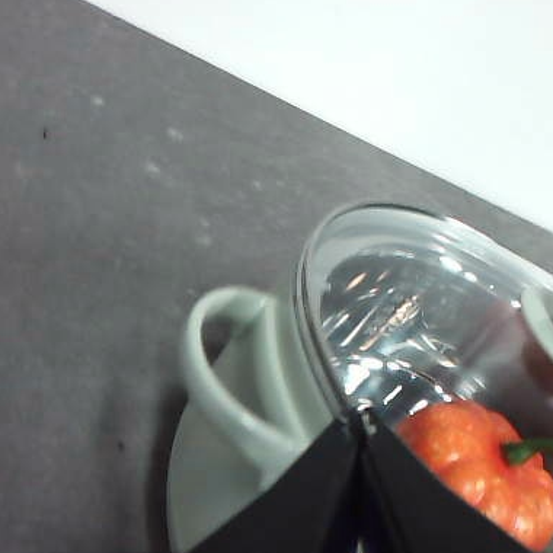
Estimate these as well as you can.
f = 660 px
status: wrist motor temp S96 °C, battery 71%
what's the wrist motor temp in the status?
S96 °C
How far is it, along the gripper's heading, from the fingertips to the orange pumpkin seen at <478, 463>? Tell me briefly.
Something like 12.5cm.
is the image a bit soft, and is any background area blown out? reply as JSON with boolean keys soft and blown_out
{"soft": true, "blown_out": true}
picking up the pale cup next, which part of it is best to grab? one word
Handle
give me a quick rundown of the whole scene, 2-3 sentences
A pale cup with a handle sits on a grey surface, next to a shiny, rounded, see-through or metallic piece with a thin rim. A red-orange pumpkin-like item with a green stem is at the lower right, and dark gripper fingers come in from the bottom. The area beyond the grey surface is plain white.
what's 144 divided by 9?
144 divided by 9 is 16.
